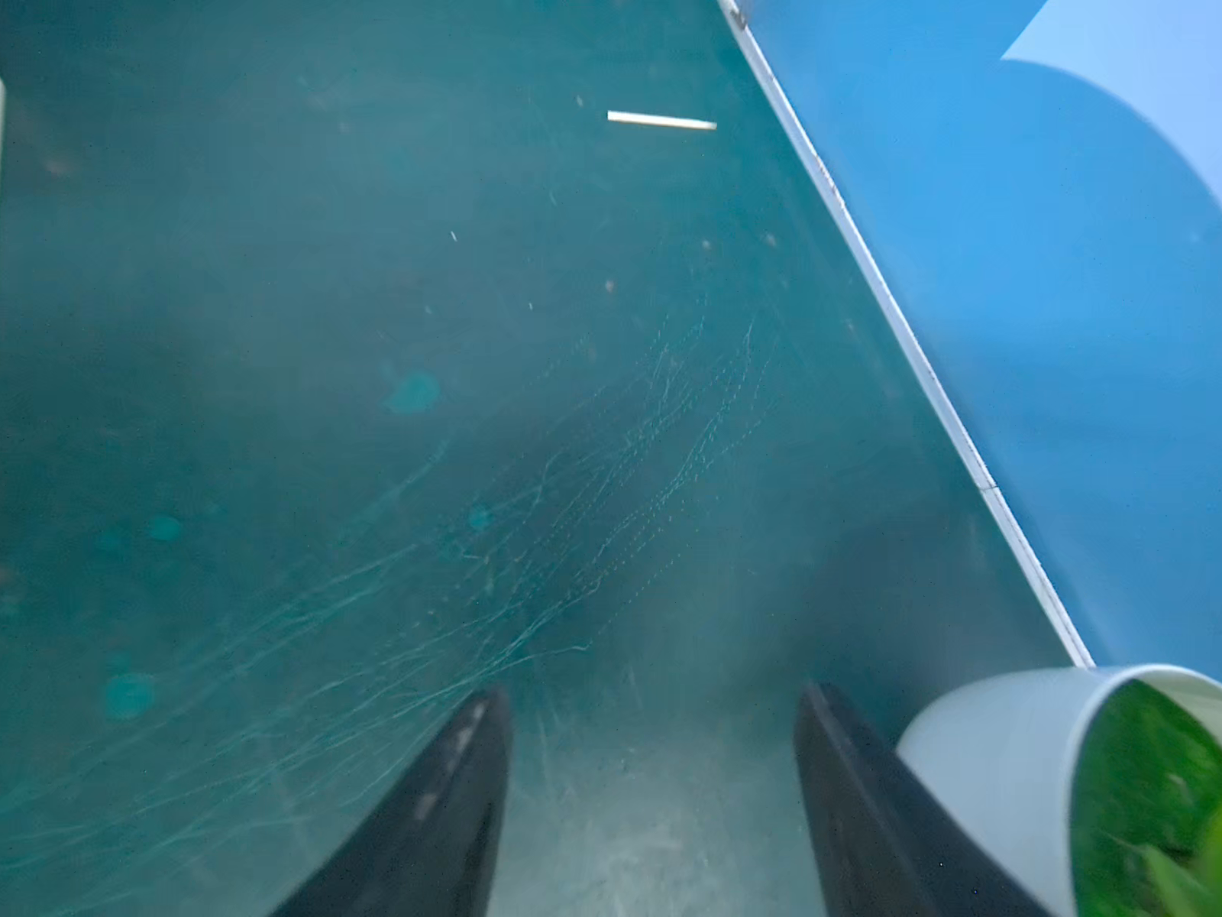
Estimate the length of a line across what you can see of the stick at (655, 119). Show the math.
Actual span ≈ 6.5 cm
Opposite edges: (607, 115), (716, 126)
Span in the image = √((716 − 607)² + (126 − 115)²) = 110 px
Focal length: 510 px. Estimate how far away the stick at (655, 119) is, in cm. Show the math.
Depth = focal length × actual span ÷ span in the image = 510 × 6.5 ÷ 110 = 30.1 cm
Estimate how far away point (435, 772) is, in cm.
7.2
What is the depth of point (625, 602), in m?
0.197
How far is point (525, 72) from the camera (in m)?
0.280
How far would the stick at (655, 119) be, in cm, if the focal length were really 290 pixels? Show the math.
Depth = focal length × actual span ÷ span in the image = 290 × 6.5 ÷ 110 = 17.1 cm
